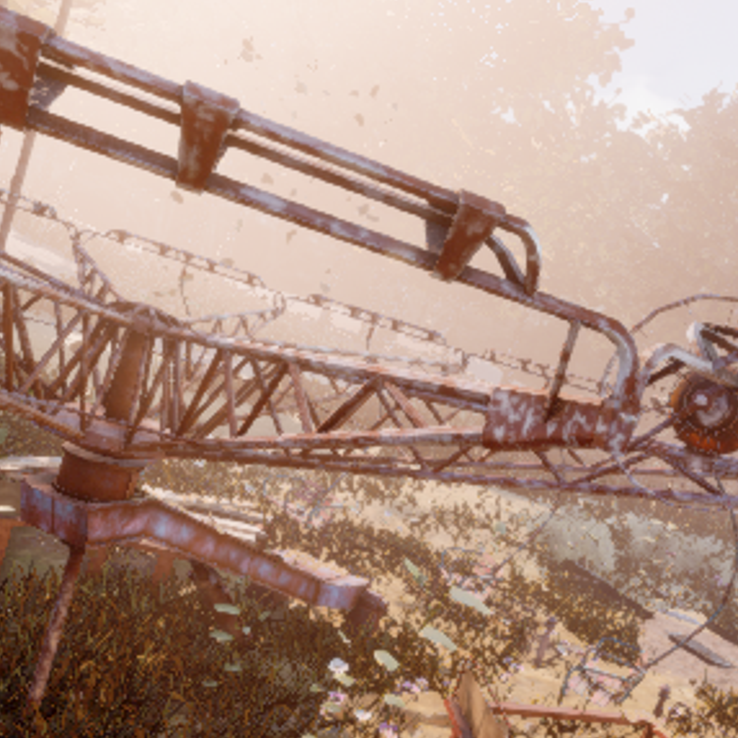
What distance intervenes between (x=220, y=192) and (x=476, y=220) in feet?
1.54

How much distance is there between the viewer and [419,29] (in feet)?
214

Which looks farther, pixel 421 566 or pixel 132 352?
pixel 421 566

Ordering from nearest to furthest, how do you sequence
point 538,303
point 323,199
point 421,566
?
1. point 538,303
2. point 421,566
3. point 323,199

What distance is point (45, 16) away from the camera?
89.6 feet

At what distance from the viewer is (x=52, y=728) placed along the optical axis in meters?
6.70

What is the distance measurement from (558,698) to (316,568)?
340cm

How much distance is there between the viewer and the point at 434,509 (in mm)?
18000

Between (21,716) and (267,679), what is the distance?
2309 mm

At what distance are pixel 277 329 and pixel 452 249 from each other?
5278cm

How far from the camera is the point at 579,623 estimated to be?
45.8 ft

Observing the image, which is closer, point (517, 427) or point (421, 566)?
point (517, 427)

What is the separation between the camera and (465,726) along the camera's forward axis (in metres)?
7.17

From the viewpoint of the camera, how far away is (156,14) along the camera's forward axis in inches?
2360

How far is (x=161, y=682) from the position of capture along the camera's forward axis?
23.1 feet

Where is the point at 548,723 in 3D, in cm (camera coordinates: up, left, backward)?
(-403, -205, -893)

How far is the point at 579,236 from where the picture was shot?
69228 millimetres

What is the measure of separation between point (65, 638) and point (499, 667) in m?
5.12

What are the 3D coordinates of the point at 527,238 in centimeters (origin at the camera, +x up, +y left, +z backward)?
(25, -31, -158)

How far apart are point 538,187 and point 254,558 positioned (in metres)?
64.2

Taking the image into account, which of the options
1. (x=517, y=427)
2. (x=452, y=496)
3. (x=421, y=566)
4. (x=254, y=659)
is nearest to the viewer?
(x=517, y=427)

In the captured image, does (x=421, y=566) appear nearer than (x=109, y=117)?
Yes

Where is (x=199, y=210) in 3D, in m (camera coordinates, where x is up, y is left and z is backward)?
(12.87, 13.50, -71.53)
